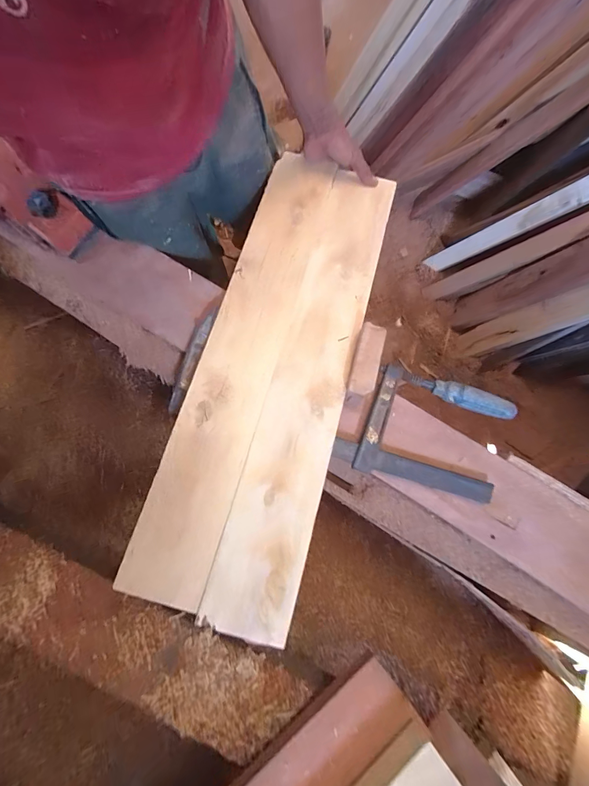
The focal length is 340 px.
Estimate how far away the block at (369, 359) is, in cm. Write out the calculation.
Opposite edges: (375, 325), (359, 396)
Real size: about 10.5 cm
Apparent size = sqrt((375 - 359)^2 + (396 - 325)^2) = 73 px
Depth = focal length * real size / apparent size = 340 * 10.5 / 73 = 48.9 cm
